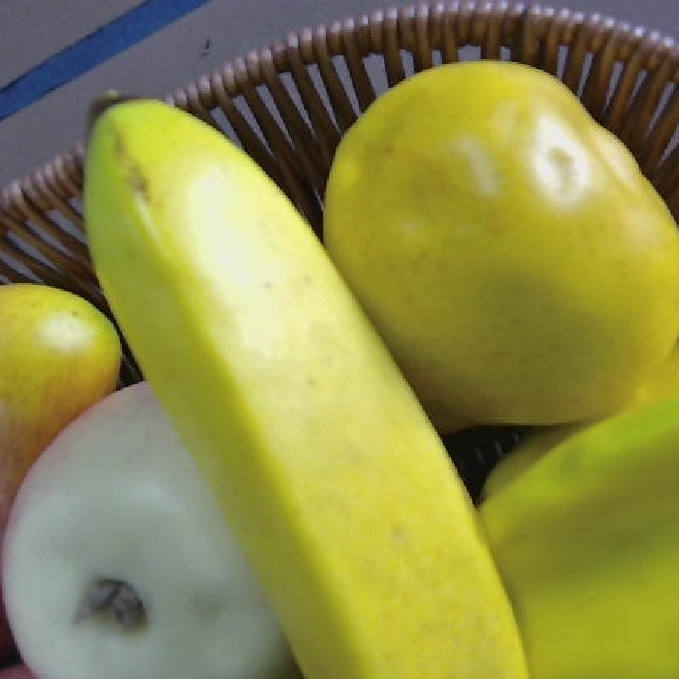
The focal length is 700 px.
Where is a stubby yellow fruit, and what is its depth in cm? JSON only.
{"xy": [501, 236], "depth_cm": 11.4}
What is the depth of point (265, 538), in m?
0.111
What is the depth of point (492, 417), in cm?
13.8
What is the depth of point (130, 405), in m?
0.147
